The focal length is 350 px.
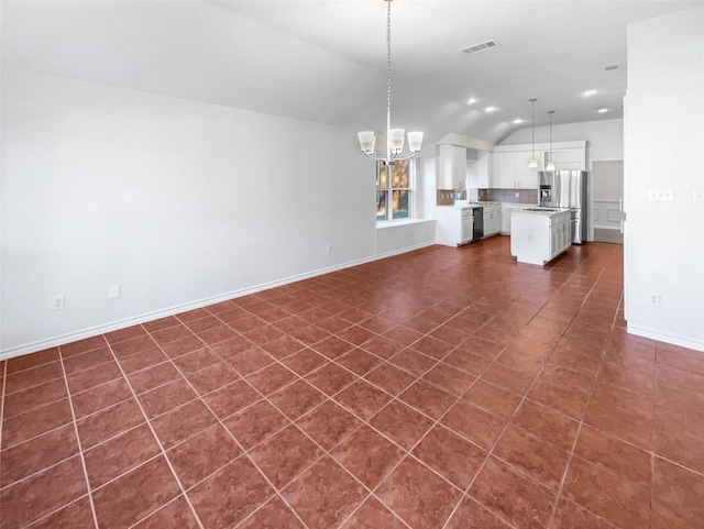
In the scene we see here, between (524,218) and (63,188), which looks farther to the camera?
(524,218)

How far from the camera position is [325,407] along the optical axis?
2400 millimetres

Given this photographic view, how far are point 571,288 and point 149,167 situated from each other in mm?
5593

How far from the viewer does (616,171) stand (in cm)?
854

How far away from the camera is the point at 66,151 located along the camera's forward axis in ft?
10.9

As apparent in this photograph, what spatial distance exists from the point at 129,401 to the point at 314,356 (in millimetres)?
1411

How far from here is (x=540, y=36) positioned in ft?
12.5

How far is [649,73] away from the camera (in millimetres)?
3094

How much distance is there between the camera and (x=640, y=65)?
10.3 ft

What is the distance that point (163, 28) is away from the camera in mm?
3133

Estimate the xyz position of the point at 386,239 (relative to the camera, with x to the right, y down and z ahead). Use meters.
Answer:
(0.71, -0.52, 7.23)

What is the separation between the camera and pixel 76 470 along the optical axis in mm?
1914

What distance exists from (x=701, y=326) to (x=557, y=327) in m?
1.10

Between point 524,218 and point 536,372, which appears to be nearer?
point 536,372

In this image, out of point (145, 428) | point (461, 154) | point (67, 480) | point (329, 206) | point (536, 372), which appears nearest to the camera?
point (67, 480)

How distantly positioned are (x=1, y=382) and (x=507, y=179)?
10.4m

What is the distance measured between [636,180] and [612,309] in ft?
5.21

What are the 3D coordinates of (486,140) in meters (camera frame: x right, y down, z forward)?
(3.61, -3.33, 9.40)

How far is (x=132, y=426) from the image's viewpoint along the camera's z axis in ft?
7.41

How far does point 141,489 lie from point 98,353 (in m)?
2.01

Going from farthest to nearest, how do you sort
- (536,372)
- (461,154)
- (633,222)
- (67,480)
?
(461,154) → (633,222) → (536,372) → (67,480)

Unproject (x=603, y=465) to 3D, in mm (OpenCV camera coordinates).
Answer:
(1324, 1061, 1849)

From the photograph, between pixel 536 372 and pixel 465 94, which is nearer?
pixel 536 372
